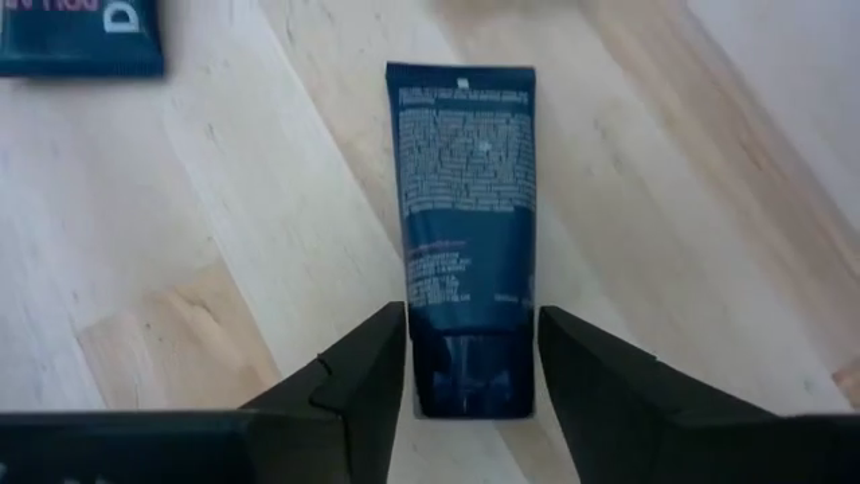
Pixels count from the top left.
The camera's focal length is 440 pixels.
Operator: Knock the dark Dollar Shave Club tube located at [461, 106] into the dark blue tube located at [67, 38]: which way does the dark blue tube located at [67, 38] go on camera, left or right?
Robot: left
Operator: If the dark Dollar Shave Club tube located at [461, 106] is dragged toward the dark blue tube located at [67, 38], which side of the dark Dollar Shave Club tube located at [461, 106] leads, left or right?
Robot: left
